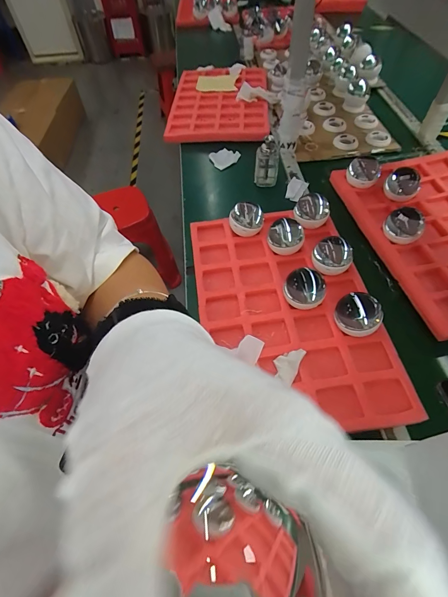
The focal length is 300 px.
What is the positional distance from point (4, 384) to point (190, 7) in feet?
7.02

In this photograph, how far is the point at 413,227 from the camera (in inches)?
24.83

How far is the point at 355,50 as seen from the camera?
123.1 cm

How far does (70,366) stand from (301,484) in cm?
14.9

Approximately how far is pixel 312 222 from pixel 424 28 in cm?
35.0

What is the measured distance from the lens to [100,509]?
7.4cm

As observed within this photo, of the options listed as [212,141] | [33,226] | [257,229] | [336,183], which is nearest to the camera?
[33,226]

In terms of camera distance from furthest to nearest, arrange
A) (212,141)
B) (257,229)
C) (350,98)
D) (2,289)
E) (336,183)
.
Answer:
(350,98), (212,141), (336,183), (257,229), (2,289)

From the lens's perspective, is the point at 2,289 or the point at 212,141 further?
the point at 212,141

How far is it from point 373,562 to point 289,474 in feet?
0.08

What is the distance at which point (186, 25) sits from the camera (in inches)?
66.05

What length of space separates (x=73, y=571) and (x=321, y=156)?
42.08 inches

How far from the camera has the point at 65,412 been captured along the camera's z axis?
17.9cm

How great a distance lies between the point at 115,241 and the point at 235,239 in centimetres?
44.3

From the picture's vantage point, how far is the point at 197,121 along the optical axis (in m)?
0.98

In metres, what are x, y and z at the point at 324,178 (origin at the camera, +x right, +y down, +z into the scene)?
(0.284, -0.338, 0.861)

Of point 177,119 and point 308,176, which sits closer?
point 308,176

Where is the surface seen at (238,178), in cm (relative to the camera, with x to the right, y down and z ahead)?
(4.4, -35.2, 89.1)

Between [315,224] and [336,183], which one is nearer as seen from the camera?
[315,224]

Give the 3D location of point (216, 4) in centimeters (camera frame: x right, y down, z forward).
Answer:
(-4.0, -149.7, 155.2)

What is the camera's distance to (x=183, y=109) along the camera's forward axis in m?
1.06

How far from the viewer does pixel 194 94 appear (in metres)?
1.13

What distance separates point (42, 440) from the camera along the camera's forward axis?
172mm
